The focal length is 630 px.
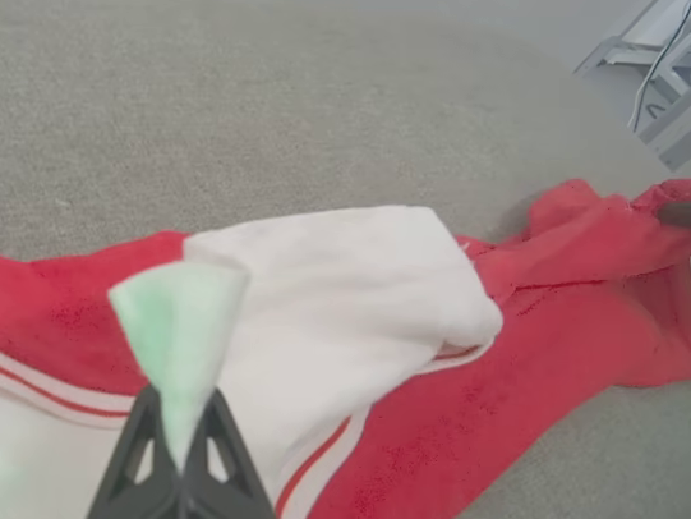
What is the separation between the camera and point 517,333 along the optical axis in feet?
1.025

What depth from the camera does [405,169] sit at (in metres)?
0.357

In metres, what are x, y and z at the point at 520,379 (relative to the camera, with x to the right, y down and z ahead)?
(0.074, 0.052, 0.297)

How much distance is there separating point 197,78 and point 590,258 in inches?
8.70

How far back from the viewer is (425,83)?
45.4 cm

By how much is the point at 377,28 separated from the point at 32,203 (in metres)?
0.332

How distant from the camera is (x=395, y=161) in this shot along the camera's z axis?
357mm

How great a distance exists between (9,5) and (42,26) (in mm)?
20

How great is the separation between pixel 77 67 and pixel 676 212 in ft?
1.054

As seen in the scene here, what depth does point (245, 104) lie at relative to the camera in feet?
1.047

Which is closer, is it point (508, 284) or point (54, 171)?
point (54, 171)

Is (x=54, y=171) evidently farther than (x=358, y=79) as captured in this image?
No

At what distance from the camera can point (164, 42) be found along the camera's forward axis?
31.9cm

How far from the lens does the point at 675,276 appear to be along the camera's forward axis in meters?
0.416

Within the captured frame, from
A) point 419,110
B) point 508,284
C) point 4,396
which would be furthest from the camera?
point 419,110

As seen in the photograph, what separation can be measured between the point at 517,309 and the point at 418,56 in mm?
236

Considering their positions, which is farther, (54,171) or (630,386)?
(630,386)

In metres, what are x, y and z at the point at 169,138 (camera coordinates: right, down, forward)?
(-0.077, -0.054, 0.269)

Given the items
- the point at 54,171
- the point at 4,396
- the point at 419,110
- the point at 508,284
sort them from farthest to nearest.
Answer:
the point at 419,110, the point at 508,284, the point at 54,171, the point at 4,396

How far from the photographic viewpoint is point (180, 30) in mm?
336

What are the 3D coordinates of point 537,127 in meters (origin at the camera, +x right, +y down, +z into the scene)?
(0.136, -0.097, 0.509)

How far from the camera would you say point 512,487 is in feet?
0.875

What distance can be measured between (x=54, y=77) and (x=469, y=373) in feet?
0.721
